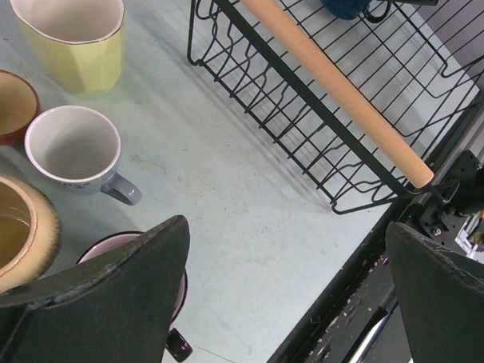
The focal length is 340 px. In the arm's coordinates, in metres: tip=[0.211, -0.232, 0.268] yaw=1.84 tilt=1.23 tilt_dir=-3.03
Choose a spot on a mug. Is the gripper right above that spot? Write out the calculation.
Mug: pixel (69, 23)
Where the gripper would land: (194, 273)
Error right in the image ≈ -0.145 m
Error up in the image ≈ 0.223 m
Image right, in the arm's axes = (cos(yaw), sin(yaw)) = (cos(1.84), sin(1.84)) = (-0.266, 0.964)
Image up, in the arm's axes = (-sin(yaw), cos(yaw)) = (-0.964, -0.266)
Move = error right × image right + error up × image up = -0.145 × (-0.266, 0.964) + 0.223 × (-0.964, -0.266) = (-0.176, -0.199) m
Goal = tip + move = (0.211, -0.232) + (-0.176, -0.199) = (0.035, -0.431) m
Length of the move = √((-0.176)² + (-0.199)²) = 0.266 m
Lined up (within 0.02 m)? 0.266 ≥ 0.02, so no
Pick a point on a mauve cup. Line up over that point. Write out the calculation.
Mauve cup: pixel (180, 350)
Where the gripper would land: (194, 273)
Error right in the image ≈ -0.017 m
Error up in the image ≈ -0.068 m
Image right, in the arm's axes = (cos(yaw), sin(yaw)) = (cos(1.84), sin(1.84)) = (-0.266, 0.964)
Image up, in the arm's axes = (-sin(yaw), cos(yaw)) = (-0.964, -0.266)
Move = error right × image right + error up × image up = -0.017 × (-0.266, 0.964) + (-0.068) × (-0.964, -0.266) = (0.070, 0.002) m
Goal = tip + move = (0.211, -0.232) + (0.070, 0.002) = (0.281, -0.230) m
Length of the move = √(0.070² + 0.002²) = 0.070 m
Lined up to begin with (within 0.02 m)? 0.070 ≥ 0.02, so no
